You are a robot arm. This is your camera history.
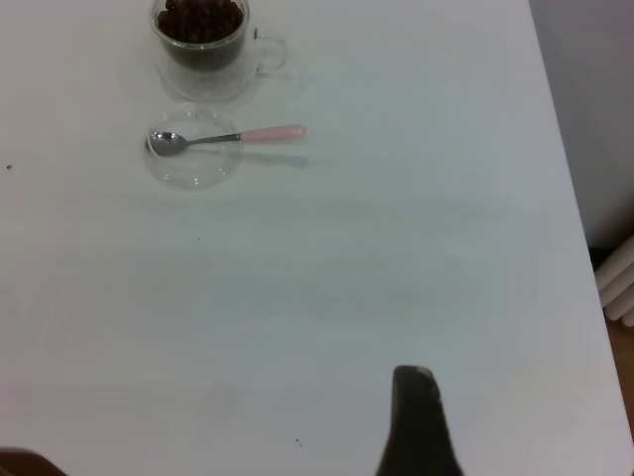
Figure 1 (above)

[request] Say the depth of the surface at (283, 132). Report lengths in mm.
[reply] 551 mm
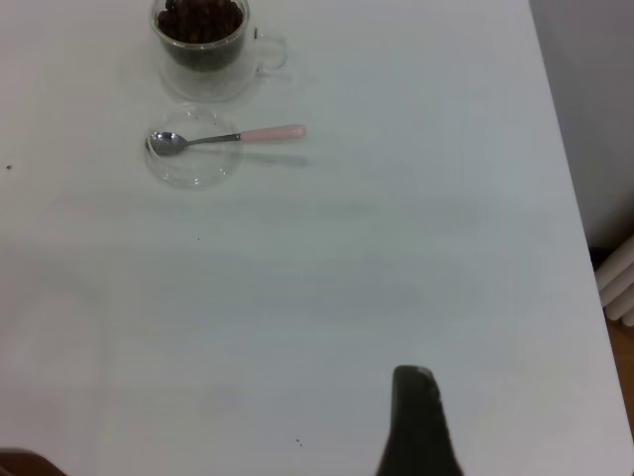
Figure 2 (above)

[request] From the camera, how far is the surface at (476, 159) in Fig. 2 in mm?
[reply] 556 mm
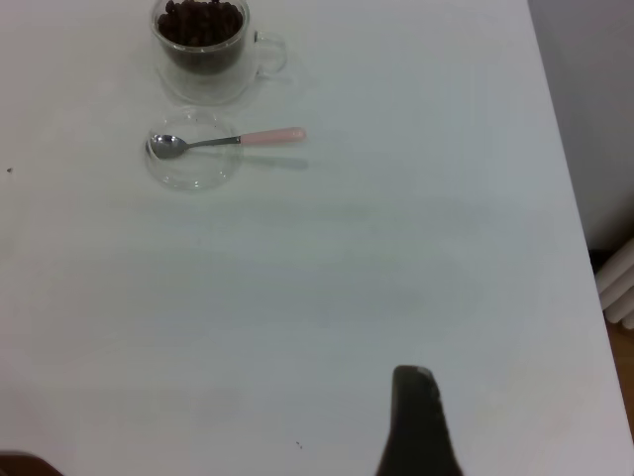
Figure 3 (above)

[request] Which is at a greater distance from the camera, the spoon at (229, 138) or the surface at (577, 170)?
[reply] the surface at (577, 170)
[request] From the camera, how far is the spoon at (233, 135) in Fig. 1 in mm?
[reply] 552 mm
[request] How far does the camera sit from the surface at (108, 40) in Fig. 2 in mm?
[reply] 598 mm
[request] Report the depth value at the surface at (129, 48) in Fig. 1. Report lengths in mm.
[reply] 595 mm
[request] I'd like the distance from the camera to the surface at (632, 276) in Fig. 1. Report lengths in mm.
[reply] 1207 mm
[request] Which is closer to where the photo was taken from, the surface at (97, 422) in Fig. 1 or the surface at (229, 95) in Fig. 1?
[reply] the surface at (97, 422) in Fig. 1
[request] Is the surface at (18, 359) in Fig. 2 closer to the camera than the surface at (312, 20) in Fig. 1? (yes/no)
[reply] yes
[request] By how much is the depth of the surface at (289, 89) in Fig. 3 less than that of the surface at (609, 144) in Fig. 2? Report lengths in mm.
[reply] 434 mm
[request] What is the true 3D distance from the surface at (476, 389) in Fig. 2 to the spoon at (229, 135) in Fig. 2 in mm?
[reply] 304 mm
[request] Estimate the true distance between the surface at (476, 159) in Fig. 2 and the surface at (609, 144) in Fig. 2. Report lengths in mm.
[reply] 587 mm
